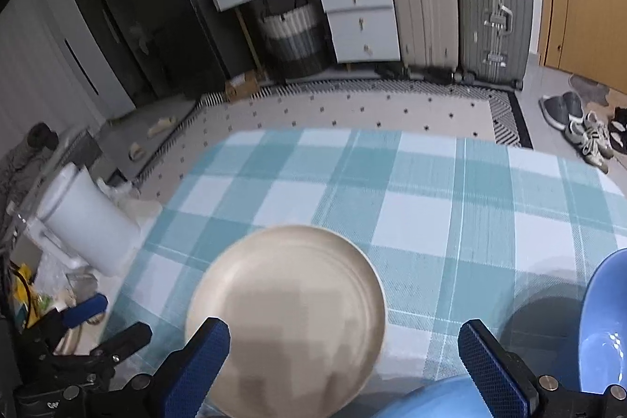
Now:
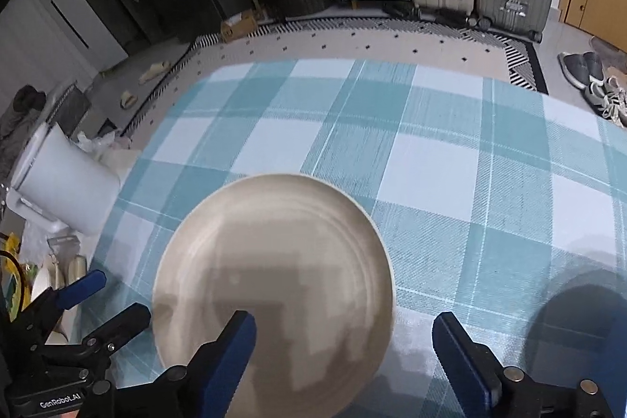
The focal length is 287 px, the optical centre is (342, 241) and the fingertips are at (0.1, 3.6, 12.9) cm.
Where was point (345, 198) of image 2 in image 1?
[347, 242]
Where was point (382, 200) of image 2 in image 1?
[376, 244]
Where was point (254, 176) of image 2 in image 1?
[272, 227]
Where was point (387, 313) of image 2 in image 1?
[380, 328]
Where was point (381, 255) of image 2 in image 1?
[376, 285]
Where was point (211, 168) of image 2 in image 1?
[234, 220]
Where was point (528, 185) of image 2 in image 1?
[494, 223]
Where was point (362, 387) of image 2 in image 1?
[360, 388]
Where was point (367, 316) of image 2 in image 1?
[364, 331]
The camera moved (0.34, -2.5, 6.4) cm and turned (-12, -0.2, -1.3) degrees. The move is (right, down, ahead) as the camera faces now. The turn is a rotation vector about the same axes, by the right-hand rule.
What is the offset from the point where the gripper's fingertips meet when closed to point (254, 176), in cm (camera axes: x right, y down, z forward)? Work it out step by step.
Match in image 1: (272, 227)
Lens distortion: too large to triangulate
Estimated depth ~ 24.7 cm
Right of the camera ~ -8.0 cm
Down from the camera ~ -5.9 cm
From the fingertips = (right, down, depth) - fingertips = (-8.0, -5.9, 24.7) - (0.1, 3.6, 12.9) = (-8.1, -9.5, 11.8) cm
Is that point where the fingertips would close? no
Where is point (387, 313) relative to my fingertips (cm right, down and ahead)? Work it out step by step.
Match in image 1: (380, 328)
Lens distortion: small
Without the rotation = (380, 328) rotated by (12, 0.2, 1.3) degrees = (378, 266)
Shift in y = 266 - 313 = -47 px
Pixels from centre = 266 - 241 = 25 px
Depth = (focal length * move down - pixels from centre * move ahead) / shift = (287 * (-2.5) - 25 * 6.4) / (-47) = (-717.5 - 160) / (-47) = -877.5 / (-47) = 18.7 cm
Right of the camera = (x - centre x) * depth / focal length = (387 - 342) * 18.7 / 287 = 2.9 cm
Down from the camera = (y - centre y) * depth / focal length = (313 - 241) * 18.7 / 287 = 4.7 cm
From the fingertips = (right, down, depth) - fingertips = (2.9, 4.7, 18.7) - (0.1, 3.6, 12.9) = (2.8, 1.1, 5.8) cm
Is that point where the fingertips would close? no
